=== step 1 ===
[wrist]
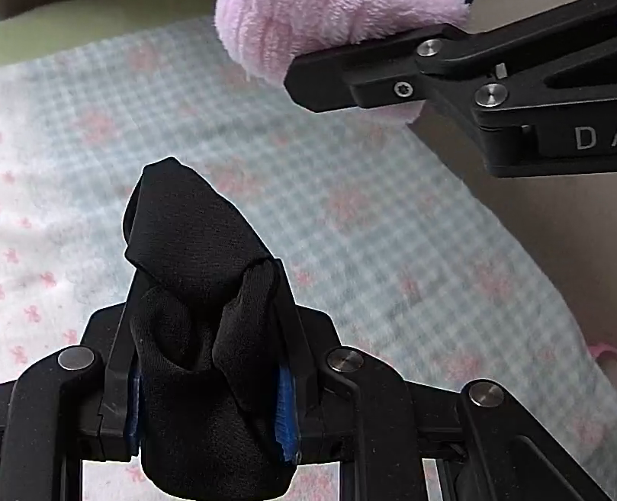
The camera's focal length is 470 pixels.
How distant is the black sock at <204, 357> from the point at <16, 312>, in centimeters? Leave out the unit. 33.8
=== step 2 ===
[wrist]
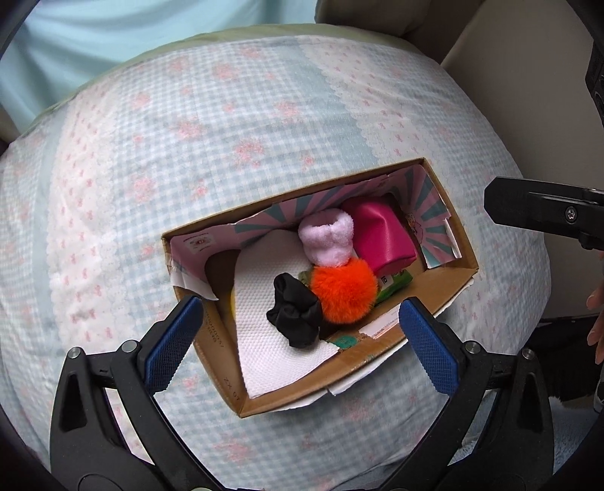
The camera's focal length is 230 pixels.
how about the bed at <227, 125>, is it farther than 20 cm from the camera yes
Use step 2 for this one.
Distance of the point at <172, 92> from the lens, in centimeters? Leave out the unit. 32.9
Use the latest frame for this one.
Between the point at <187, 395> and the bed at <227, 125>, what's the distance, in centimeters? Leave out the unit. 39.4
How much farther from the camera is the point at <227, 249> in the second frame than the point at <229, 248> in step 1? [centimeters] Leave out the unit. 17.1
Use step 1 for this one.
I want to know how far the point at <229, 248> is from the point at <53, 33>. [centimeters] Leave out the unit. 58.8
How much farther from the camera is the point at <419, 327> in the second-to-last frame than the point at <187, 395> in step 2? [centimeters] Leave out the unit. 20.3
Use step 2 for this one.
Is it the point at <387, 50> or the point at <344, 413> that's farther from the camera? point at <387, 50>
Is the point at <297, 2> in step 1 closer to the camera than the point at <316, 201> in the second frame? yes
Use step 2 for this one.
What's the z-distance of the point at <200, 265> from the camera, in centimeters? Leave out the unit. 24.0
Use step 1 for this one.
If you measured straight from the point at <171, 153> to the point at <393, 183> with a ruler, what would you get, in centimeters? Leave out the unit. 23.3
